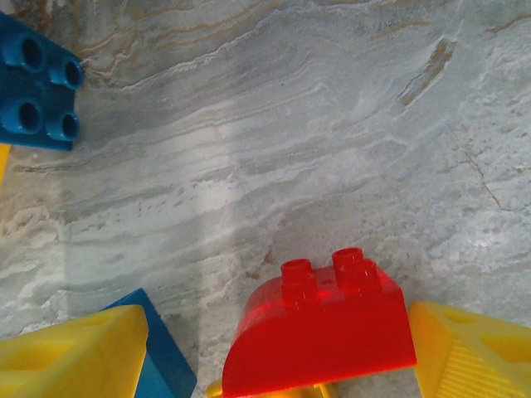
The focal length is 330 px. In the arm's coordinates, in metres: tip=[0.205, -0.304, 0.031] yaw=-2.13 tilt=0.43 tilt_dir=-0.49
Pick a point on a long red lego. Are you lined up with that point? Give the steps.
Long red lego: at (328, 323)
Going straight down, the gripper lands at: (274, 321)
Gap right in the picture: about 0.014 m
Gap up in the picture: about 0.006 m
Picture right, in the arm's axes = (cos(yaw), sin(yaw)) = (cos(-2.13), sin(-2.13)) = (-0.531, -0.848)
Picture up, in the arm's axes = (-sin(yaw), cos(yaw)) = (0.848, -0.531)
Move = gap right * picture right + gap up * picture up = 0.014 * (-0.531, -0.848) + 0.006 * (0.848, -0.531) = (-0.002, -0.015) m
Target = tip + move = (0.205, -0.304) + (-0.002, -0.015) = (0.203, -0.319) m
Distance to move = sqrt((-0.002)^2 + (-0.015)^2) = 0.015 m
Lined up (within 0.02 m)? 0.015 < 0.02, so yes
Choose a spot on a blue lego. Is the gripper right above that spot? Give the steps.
Blue lego: at (41, 75)
Going straight down, the gripper lands at: (274, 321)
Gap right in the picture: about -0.064 m
Gap up in the picture: about 0.071 m
Picture right, in the arm's axes = (cos(yaw), sin(yaw)) = (cos(-2.13), sin(-2.13)) = (-0.531, -0.848)
Picture up, in the arm's axes = (-sin(yaw), cos(yaw)) = (0.848, -0.531)
Move = gap right * picture right + gap up * picture up = -0.064 * (-0.531, -0.848) + 0.071 * (0.848, -0.531) = (0.094, 0.017) m
Target = tip + move = (0.205, -0.304) + (0.094, 0.017) = (0.299, -0.287) m
Distance to move = sqrt(0.094^2 + 0.017^2) = 0.096 m
Lined up (within 0.02 m)? 0.096 >= 0.02, so no
